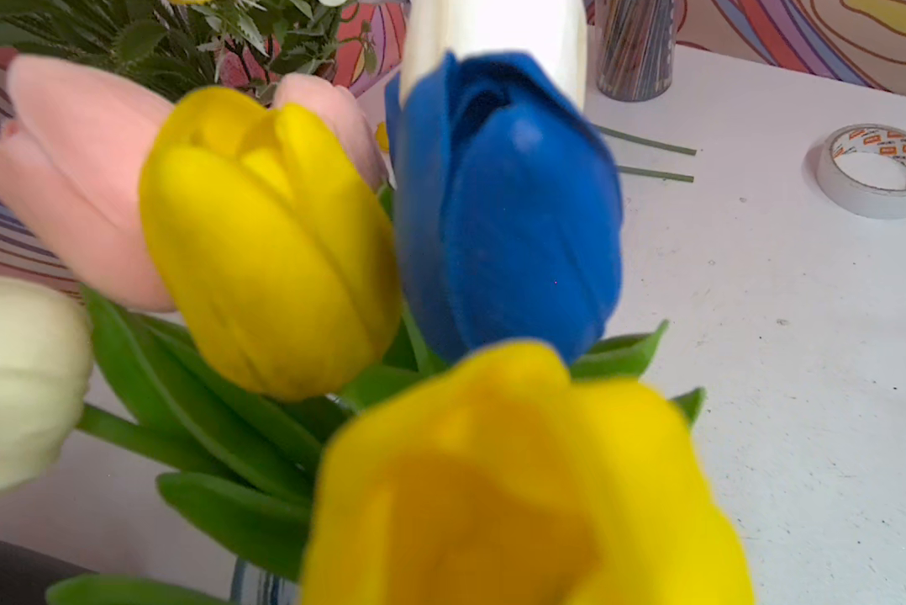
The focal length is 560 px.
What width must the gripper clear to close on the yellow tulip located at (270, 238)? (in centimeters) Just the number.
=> 3
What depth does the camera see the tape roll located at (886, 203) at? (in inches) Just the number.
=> 18
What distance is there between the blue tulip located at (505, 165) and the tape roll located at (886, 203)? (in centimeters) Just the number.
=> 49
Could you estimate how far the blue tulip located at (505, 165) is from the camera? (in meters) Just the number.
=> 0.06
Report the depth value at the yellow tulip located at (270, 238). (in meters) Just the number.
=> 0.07
